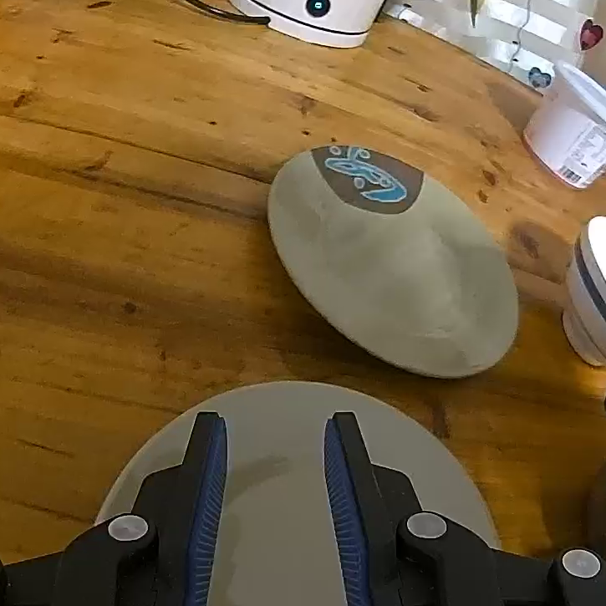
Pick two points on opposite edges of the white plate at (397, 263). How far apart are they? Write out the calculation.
Physical size: about 14.7 cm
Edge pixels: (292, 159), (496, 362)
Size in the image = sqrt((496 - 292)^2 + (362 - 159)^2) = 288 px
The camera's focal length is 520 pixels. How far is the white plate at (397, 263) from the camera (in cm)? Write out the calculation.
Depth = focal length * physical size / size in the image = 520 * 14.7 / 288 = 26.5 cm
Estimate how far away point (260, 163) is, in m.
0.28
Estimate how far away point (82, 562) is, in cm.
6.9
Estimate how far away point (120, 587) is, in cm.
6.8
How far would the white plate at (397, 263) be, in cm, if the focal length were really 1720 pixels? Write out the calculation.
Depth = focal length * physical size / size in the image = 1720 * 14.7 / 288 = 87.8 cm
